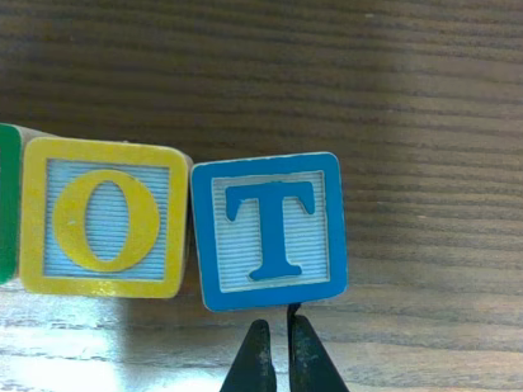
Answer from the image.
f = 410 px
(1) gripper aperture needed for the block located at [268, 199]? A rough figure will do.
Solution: 3 centimeters
